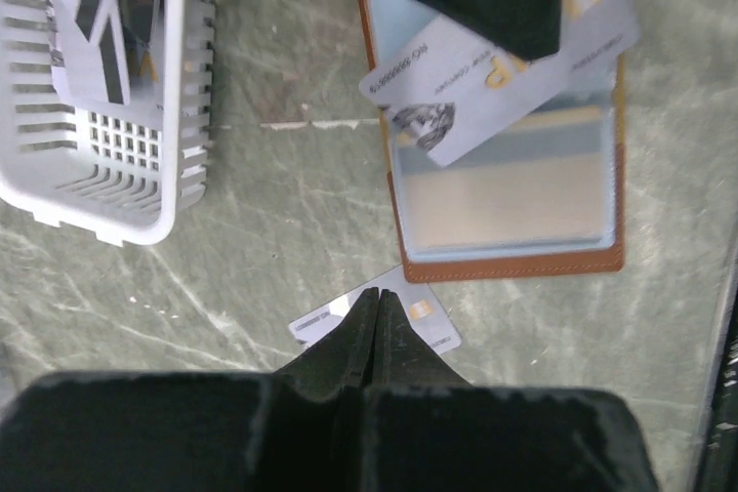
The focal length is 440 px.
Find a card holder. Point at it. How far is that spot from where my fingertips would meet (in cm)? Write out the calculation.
Where the fingertips would meet: at (382, 300), depth ≈ 14.9 cm
Card holder: at (505, 215), depth ≈ 20.8 cm
Forward = object depth − fingertip depth = 20.8 − 14.9 = 5.9 cm
Right of the fingertips ≈ 5.5 cm
Down from the fingertips ≈ -3.3 cm
Straight-line distance = √(forward² + right² + down²) = √(5.9² + 5.5² + (-3.3)²) = 8.7 cm
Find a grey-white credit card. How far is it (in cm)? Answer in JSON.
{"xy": [445, 333], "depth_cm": 23.6}
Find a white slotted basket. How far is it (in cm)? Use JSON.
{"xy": [104, 174], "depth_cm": 24.7}
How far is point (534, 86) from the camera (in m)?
0.167
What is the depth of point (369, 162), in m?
0.216
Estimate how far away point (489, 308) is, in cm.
22.7
